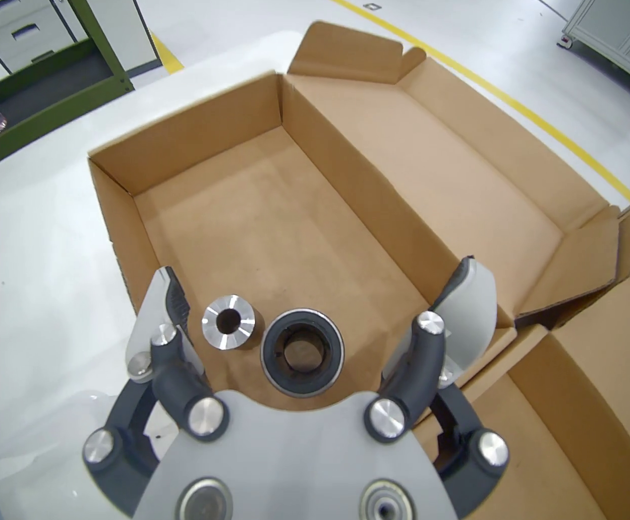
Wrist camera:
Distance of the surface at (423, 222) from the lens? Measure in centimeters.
about 18.4cm

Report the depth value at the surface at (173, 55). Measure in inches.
about 57.0in

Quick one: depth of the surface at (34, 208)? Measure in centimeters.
about 26.6cm

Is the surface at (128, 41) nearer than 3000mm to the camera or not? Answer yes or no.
yes

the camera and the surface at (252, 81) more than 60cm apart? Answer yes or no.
no

